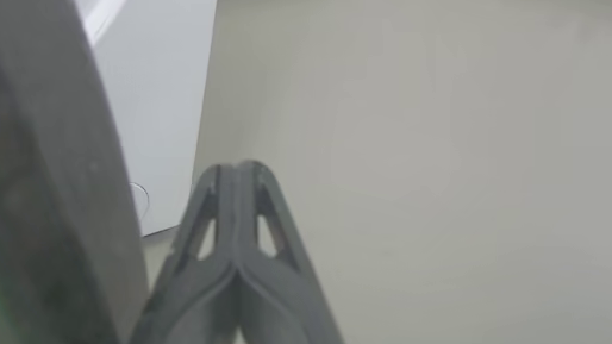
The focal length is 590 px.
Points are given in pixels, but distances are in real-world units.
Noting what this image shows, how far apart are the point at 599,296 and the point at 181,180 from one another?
58.5 centimetres

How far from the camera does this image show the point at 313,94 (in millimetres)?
1012

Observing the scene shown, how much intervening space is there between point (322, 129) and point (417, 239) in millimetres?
241

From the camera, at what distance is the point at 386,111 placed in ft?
3.341

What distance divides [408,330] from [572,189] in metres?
0.426

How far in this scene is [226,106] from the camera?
942 millimetres

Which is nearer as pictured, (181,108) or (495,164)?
(181,108)

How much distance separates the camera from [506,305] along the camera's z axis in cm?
78.2

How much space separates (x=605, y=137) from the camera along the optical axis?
1.097m

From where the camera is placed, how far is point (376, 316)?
2.373 feet

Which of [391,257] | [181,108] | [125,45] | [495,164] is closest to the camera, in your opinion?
[125,45]

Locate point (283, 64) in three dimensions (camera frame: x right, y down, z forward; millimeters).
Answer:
(-42, -196, 1059)

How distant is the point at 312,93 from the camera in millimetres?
1011

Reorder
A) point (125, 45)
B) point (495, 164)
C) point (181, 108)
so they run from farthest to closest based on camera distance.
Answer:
point (495, 164), point (181, 108), point (125, 45)

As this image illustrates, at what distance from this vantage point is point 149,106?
1.854 feet

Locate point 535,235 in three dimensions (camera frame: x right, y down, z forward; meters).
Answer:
(0.332, 0.092, 0.883)

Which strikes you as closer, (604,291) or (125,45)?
(125,45)

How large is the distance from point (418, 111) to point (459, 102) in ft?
0.315

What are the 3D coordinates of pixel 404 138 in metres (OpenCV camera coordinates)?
(0.159, -0.055, 0.975)

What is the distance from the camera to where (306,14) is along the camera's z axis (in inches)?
47.26

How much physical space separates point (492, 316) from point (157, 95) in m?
0.499

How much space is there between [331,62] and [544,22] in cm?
60.1
